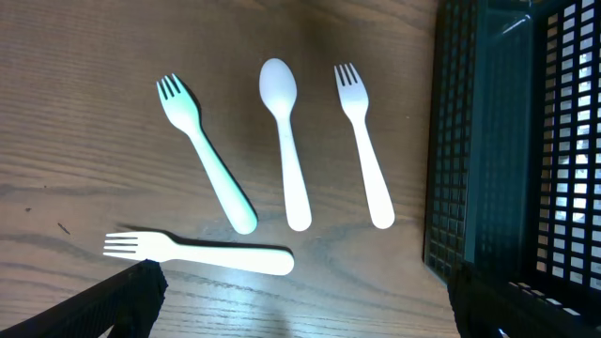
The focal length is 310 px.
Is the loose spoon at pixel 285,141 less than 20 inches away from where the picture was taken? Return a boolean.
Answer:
true
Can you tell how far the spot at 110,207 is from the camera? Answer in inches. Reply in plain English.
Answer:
Estimated at 10.5 inches.
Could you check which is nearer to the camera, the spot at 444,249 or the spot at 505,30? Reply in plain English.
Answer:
Looks like the spot at 444,249.
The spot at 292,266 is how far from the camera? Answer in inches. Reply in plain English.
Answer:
Looks like 10.9 inches.
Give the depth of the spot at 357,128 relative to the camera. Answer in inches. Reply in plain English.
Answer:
11.4 inches, roughly.
